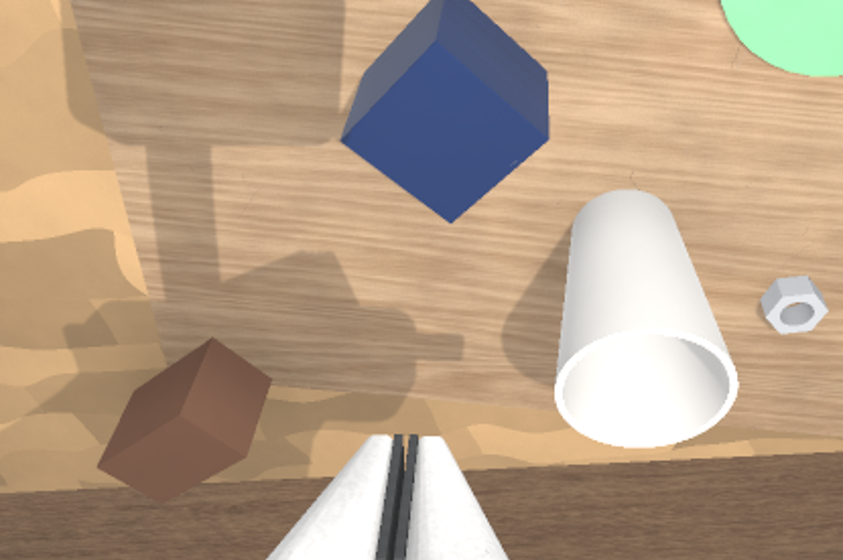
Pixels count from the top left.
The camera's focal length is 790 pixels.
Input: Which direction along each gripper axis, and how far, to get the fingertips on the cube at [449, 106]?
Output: Right: 0 mm, up: 10 mm, forward: 171 mm
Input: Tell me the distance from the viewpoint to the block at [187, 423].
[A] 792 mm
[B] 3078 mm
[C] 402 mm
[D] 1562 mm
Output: C
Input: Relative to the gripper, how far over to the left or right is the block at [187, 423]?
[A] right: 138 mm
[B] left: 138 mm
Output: B
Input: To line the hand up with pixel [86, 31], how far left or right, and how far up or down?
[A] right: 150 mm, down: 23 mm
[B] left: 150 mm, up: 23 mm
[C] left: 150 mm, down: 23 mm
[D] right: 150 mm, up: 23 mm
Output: B
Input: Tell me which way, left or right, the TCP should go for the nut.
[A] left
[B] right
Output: B
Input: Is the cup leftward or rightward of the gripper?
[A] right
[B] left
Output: A
